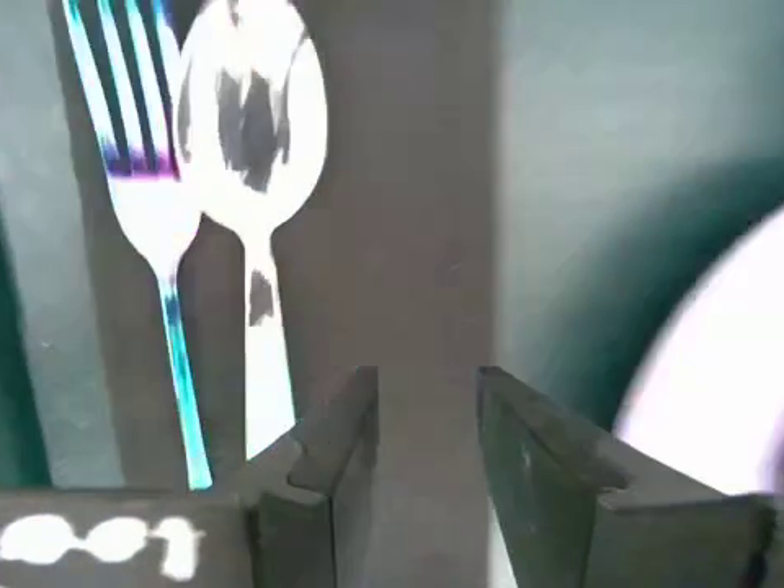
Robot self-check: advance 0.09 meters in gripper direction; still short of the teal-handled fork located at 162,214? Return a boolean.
False
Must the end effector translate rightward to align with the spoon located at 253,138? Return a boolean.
False
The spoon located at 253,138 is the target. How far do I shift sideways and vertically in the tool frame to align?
4.6 centimeters left and 4.8 centimeters up
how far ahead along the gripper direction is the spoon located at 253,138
5.2 centimeters
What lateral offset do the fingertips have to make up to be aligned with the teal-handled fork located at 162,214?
7.0 centimeters left
